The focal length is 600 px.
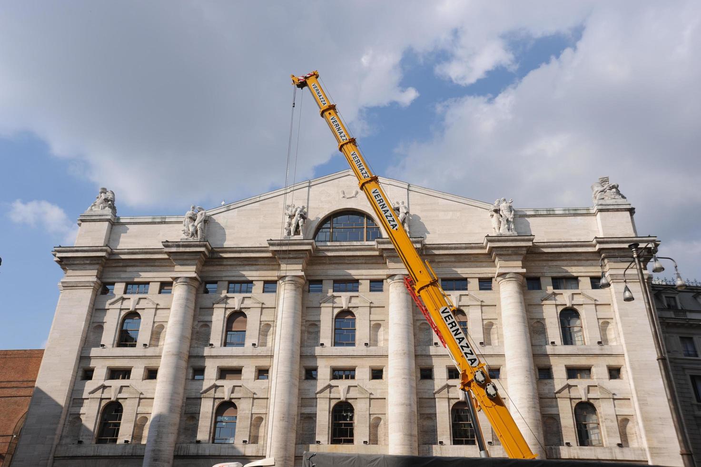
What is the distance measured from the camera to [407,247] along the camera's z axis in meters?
31.3

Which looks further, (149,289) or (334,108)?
(149,289)

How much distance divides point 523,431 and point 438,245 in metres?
13.7

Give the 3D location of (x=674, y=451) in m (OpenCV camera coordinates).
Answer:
(19.47, 13.13, 36.03)

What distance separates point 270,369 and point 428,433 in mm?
11423

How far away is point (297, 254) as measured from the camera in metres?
43.4

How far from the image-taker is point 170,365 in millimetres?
40375

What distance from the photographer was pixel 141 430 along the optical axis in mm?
39906

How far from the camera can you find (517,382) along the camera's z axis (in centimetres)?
3831

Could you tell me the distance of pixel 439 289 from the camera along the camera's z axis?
98.1 feet

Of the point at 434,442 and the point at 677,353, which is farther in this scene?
the point at 677,353

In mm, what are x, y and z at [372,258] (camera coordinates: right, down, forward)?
(1610, 1803, 44062)

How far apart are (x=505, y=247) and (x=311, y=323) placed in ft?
48.7

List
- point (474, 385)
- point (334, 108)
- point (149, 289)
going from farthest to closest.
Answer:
1. point (149, 289)
2. point (334, 108)
3. point (474, 385)

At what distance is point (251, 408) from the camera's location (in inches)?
1577

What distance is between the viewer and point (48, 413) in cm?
3991

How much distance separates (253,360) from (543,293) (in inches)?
822

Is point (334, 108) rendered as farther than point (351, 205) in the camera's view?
No

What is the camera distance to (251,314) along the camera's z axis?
4325 cm

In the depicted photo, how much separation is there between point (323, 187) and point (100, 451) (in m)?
24.2

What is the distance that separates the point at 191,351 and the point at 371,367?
41.7ft

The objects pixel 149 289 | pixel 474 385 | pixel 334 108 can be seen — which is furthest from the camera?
pixel 149 289

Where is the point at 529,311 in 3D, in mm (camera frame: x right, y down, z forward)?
(12500, 5469, 41844)
